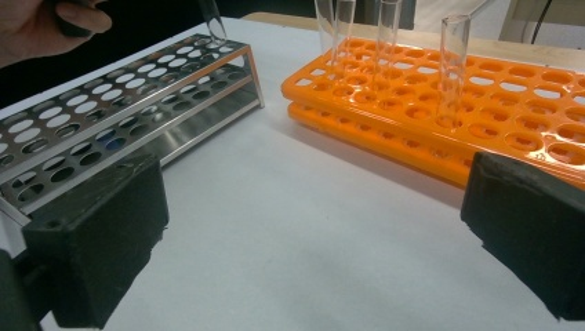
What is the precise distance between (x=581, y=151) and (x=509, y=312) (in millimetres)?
102

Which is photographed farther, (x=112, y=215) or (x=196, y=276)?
(x=196, y=276)

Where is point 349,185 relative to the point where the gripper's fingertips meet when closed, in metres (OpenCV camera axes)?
(0.038, 0.010, 0.133)

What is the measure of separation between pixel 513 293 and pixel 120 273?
0.20 metres

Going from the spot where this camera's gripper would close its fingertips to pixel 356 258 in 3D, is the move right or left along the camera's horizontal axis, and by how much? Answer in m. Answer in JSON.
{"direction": "right", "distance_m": 0.034}

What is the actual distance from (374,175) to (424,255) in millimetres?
77

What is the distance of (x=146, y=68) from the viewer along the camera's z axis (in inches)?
11.84

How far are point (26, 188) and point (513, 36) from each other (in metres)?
1.67

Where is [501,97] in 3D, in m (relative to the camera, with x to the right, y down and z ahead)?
(0.159, -0.052, 0.226)

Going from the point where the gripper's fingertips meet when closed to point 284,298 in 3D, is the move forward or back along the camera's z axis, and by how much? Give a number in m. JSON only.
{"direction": "forward", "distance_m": 0.072}

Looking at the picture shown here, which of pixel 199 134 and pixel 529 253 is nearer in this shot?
pixel 529 253

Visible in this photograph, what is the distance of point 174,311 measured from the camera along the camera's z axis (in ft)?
0.62

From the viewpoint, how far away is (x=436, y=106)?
214 mm

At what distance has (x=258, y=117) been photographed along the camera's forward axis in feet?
1.11

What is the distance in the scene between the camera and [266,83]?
15.59 inches

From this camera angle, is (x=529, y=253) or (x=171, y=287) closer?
(x=529, y=253)

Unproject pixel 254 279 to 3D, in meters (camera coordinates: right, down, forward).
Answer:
(-0.025, 0.075, 0.197)

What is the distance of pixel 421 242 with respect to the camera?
0.20 meters

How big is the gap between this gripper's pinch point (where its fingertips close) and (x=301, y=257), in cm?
10.7

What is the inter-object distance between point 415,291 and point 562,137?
0.437ft

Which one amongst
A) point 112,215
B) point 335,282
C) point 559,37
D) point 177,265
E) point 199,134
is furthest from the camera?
point 559,37

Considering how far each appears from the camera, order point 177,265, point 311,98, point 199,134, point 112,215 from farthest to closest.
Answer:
point 199,134
point 311,98
point 177,265
point 112,215

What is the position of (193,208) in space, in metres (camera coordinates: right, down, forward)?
(-0.082, 0.037, 0.250)

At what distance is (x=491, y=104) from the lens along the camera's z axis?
0.712 feet

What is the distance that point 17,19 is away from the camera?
0.24 metres

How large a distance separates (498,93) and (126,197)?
0.26 metres

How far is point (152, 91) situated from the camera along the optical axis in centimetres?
26.0
